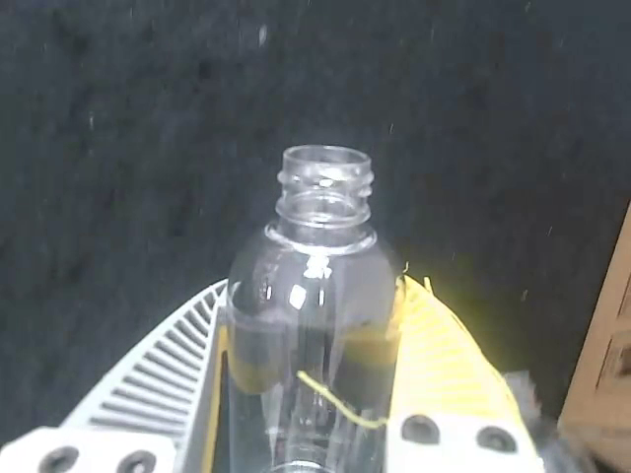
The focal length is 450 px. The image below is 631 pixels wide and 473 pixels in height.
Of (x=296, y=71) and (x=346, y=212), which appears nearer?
(x=346, y=212)

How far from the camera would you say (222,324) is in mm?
109

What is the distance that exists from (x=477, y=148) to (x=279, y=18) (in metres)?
0.116

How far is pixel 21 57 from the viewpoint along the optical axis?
0.643 feet

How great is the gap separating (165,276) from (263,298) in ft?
0.270

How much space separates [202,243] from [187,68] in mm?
85

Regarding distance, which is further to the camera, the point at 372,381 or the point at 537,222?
the point at 537,222

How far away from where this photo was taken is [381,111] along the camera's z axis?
212mm

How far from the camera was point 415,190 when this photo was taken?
0.653 ft

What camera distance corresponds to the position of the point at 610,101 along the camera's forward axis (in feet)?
0.775

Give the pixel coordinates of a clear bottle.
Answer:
[320, 286]

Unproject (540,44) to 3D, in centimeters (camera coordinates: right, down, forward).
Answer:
(12.8, -10.1, 24.3)

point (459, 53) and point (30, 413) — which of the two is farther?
point (459, 53)

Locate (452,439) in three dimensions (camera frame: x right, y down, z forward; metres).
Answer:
(0.025, 0.035, 0.075)

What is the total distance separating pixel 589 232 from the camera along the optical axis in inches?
7.99

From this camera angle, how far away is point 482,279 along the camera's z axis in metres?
0.188

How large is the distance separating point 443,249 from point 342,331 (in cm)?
10.8

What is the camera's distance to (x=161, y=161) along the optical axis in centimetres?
18.8
